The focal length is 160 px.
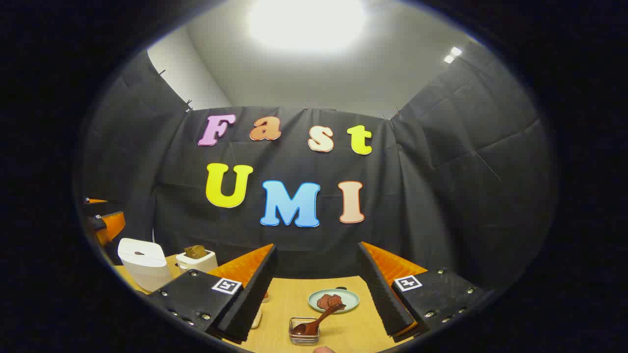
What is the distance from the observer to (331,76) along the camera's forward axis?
185.3 centimetres

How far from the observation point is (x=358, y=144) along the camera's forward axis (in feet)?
3.734

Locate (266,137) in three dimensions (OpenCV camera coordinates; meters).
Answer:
(-0.342, -0.333, 1.041)

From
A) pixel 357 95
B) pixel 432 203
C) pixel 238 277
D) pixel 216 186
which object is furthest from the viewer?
pixel 357 95

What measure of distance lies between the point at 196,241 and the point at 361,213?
1.135 meters

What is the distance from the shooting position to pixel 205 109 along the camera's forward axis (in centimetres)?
104.5

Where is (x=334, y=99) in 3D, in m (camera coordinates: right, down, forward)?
(0.344, -1.535, 2.361)

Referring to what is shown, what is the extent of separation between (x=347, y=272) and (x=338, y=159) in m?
0.845

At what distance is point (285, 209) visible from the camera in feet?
2.945

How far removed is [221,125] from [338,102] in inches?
82.24

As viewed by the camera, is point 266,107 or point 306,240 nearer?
point 306,240

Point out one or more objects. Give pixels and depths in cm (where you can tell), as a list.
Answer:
- small wire chopstick holder [304, 333]
- black cloth wall [441, 196]: 64.9 cm

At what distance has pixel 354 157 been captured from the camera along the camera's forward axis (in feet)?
3.595

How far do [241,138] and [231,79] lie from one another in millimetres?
1930

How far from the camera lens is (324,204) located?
0.939 m

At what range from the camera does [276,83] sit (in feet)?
6.770

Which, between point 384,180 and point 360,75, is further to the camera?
point 360,75

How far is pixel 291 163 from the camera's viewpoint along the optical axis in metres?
1.008
